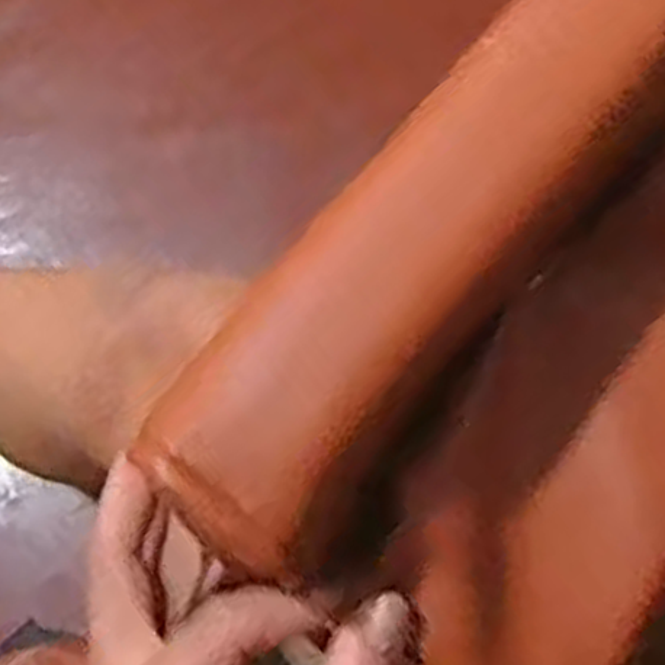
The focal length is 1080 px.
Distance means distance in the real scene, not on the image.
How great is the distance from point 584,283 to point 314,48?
52.1cm

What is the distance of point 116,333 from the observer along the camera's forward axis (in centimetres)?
51.0

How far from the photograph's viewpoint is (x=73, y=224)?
83.4 cm

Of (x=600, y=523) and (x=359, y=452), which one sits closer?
(x=359, y=452)

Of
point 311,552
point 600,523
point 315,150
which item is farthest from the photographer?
point 315,150

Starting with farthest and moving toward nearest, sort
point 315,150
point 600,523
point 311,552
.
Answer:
point 315,150
point 600,523
point 311,552

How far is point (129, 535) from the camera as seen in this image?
1.245 ft

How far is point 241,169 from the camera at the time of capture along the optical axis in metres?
0.830

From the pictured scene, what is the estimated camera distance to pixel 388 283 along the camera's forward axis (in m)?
0.371

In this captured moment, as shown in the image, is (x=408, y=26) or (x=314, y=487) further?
(x=408, y=26)

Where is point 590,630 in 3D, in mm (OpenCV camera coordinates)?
(89, 102, 386)

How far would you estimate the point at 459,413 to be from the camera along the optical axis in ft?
1.228

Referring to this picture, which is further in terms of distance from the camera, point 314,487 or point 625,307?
point 625,307

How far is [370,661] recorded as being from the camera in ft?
1.155

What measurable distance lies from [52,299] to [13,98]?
0.394 metres

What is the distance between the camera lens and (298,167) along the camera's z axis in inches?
32.62

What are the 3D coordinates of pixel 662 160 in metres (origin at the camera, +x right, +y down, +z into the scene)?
(0.122, -0.063, 0.393)

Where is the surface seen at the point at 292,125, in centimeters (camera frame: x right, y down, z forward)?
(-3.1, -16.1, 83.6)

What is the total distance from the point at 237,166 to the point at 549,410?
492mm

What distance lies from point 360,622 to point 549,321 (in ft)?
0.400

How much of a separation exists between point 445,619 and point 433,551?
0.071ft

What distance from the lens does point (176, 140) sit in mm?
843

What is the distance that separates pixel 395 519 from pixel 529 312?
0.088m
